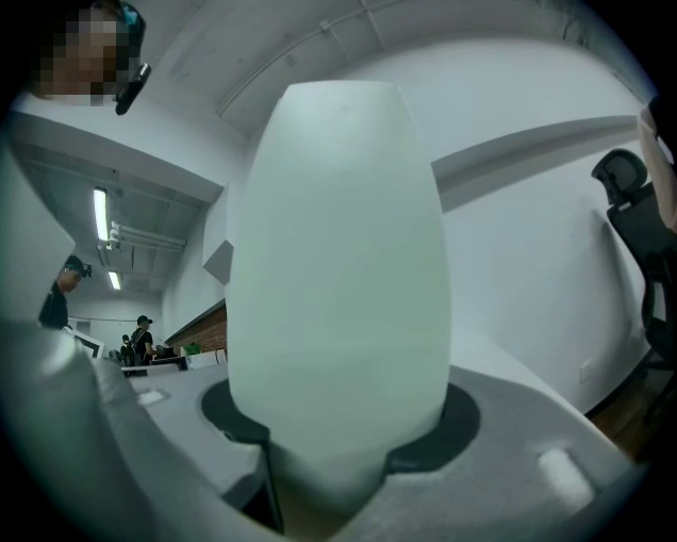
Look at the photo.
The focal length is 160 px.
Depth comparison of the point at 465,218 and the point at 192,294: the farther is the point at 192,294.
Seen from the camera, the point at 476,334 lies at a depth of 517 mm.
Measured from the camera, the point at 208,241 is 999 mm away.
From the lens, the point at 465,306 is about 557 mm away.
The distance between the lens and the point at 478,269 is 548 mm.
